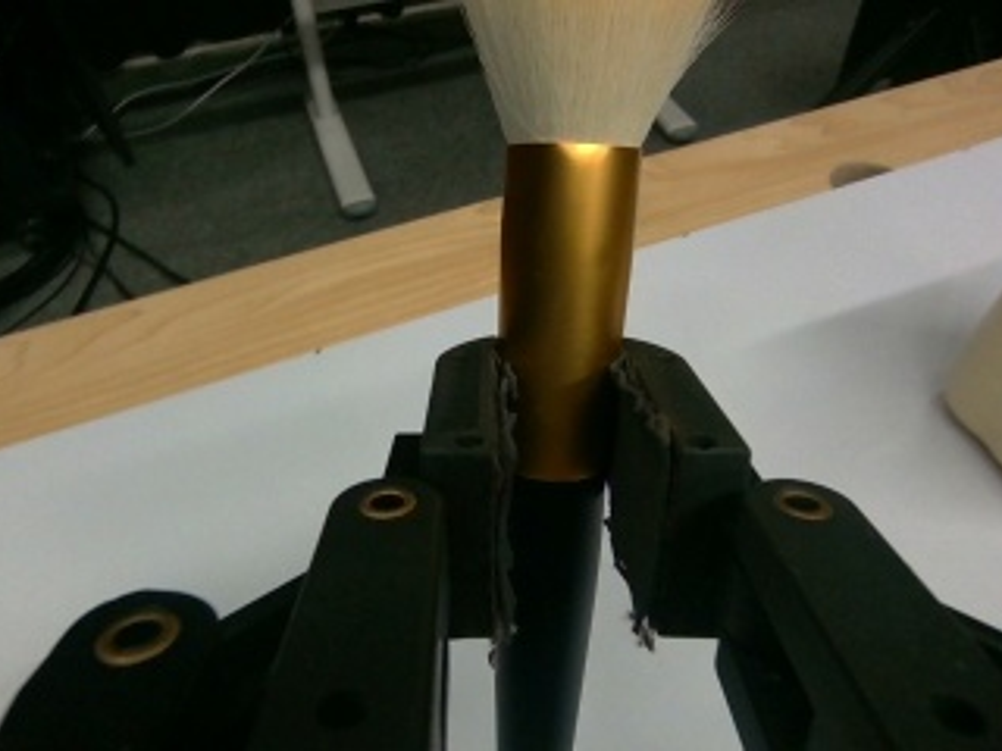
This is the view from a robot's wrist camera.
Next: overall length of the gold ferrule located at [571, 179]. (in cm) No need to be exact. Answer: Approx. 4cm.
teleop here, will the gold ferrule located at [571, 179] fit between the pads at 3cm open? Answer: Yes.
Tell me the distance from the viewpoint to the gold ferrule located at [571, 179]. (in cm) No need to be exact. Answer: Approx. 8cm.
